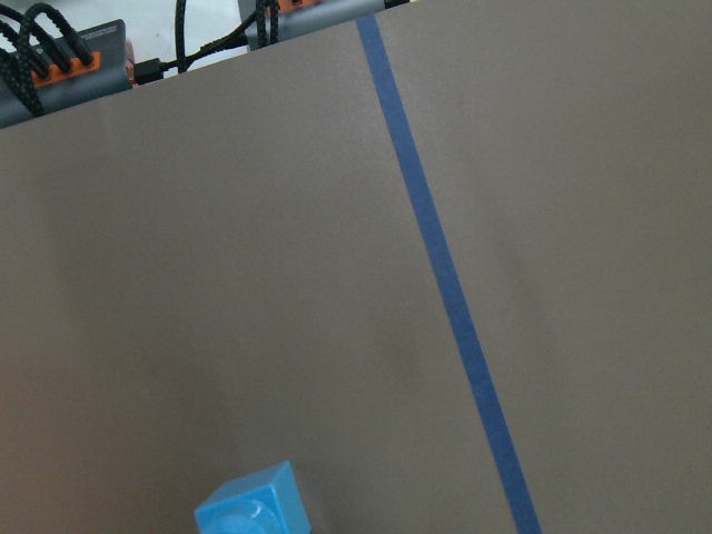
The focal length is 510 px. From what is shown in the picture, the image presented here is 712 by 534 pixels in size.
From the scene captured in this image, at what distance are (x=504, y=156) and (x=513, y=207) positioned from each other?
26 mm

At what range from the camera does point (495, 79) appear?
0.831ft

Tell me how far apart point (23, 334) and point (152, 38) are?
235 mm

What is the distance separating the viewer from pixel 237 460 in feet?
0.76

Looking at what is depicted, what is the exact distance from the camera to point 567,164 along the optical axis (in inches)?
9.66

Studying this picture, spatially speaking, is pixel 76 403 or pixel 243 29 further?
pixel 243 29

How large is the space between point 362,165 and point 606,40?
5.38 inches

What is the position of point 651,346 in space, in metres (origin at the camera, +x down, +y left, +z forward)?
(0.037, -0.132, 0.231)

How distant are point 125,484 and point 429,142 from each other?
0.694ft

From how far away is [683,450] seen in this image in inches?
8.82

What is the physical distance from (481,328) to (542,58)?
0.450 feet

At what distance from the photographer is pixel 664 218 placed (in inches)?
9.44

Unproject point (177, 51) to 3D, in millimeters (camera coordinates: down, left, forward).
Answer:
(-127, 107, 306)

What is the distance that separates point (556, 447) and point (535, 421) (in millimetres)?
14

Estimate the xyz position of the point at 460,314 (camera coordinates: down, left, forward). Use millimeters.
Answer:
(23, -47, 237)

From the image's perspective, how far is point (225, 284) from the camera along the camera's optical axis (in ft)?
0.80

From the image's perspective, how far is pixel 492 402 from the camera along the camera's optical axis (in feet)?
0.76

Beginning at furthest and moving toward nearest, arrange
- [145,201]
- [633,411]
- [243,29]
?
[243,29]
[145,201]
[633,411]

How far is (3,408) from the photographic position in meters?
0.24

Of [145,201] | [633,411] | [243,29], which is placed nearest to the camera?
[633,411]

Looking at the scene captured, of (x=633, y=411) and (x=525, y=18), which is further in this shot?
(x=525, y=18)

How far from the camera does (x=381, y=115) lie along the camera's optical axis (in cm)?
25.3

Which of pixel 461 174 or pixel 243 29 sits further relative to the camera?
pixel 243 29
